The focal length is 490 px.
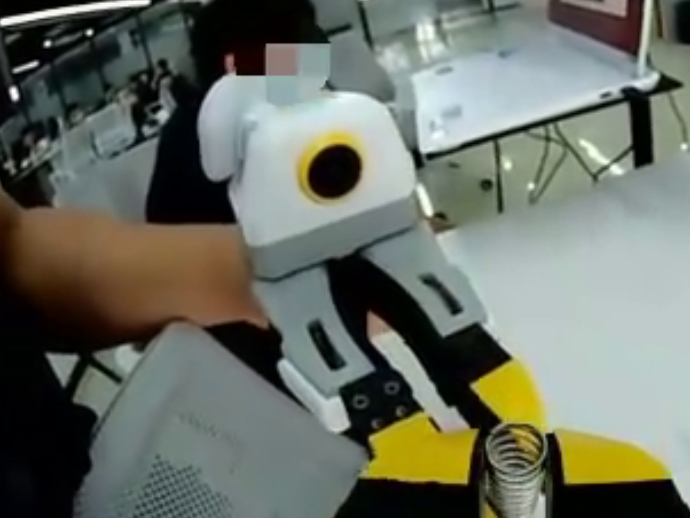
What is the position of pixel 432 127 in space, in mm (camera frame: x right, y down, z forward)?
(91, -142, 505)

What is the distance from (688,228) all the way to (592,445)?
44.5 cm

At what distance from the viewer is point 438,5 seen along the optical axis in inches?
198.74

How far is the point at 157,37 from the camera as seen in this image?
4.866 meters

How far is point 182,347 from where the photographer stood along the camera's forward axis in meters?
0.278

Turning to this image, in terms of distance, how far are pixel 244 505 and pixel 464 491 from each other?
0.693 feet

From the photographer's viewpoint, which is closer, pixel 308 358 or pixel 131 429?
pixel 308 358

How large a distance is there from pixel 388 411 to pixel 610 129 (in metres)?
2.986

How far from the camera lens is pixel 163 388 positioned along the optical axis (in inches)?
10.03

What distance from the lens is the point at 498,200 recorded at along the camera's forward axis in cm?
226.6

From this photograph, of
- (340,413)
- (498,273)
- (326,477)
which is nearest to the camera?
(340,413)

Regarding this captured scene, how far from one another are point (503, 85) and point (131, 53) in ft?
18.216

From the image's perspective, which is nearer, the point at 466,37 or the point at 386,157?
the point at 386,157

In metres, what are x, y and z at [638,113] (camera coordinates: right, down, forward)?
(0.426, -0.218, 0.602)

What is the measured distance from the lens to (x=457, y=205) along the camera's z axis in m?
2.365

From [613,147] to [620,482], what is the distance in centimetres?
275.7

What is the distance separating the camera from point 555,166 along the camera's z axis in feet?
7.898

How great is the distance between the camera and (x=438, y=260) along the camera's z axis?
0.205 meters

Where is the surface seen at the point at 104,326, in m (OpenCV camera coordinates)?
(-0.169, 0.047, 0.304)

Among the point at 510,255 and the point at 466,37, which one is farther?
the point at 466,37

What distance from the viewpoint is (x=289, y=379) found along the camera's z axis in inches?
7.02

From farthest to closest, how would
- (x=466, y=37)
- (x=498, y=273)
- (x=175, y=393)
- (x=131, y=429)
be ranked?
(x=466, y=37) > (x=498, y=273) > (x=175, y=393) > (x=131, y=429)

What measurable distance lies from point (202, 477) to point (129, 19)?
19.310ft
